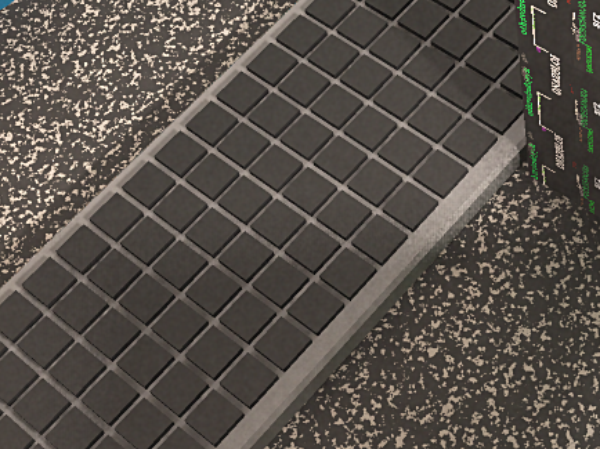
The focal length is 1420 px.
### What's the range from the camera to the point at (455, 6) (inches)? Answer in JSON.
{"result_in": 24.0}

### What's the length of the vector from the point at (321, 195) to the keyboard at (232, 252) (inches)? Answer in JSON.
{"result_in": 1.7}

### Estimate depth: the point at (201, 358). In inches, please. Answer in JSON.
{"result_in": 21.5}

### How far does the keyboard at (232, 252) lie from the point of view of this shot (inches)? Answer in JSON.
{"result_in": 22.4}

### From the camera, how far is the point at (127, 80) (inches)? Answer in JSON.
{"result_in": 25.3}

